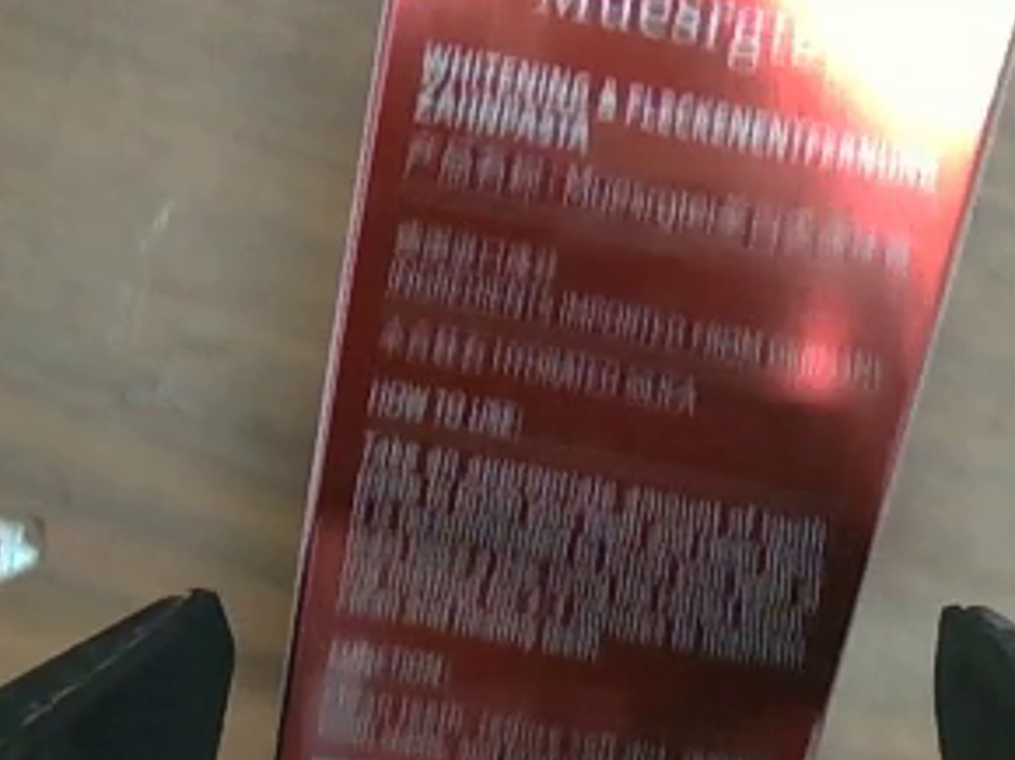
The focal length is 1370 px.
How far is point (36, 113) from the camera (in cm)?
16.0
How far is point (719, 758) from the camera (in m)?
0.14
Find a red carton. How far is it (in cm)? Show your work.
Pixel: (649, 439)
Edge pixels: (305, 524), (840, 650)
Apparent size = √((840 - 305)² + (650 - 524)²) = 550 px
Actual size ≈ 5.4 cm
Distance = focal length · actual size / apparent size = 1370 · 5.4 / 550 = 13.5 cm
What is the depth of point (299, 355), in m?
0.17
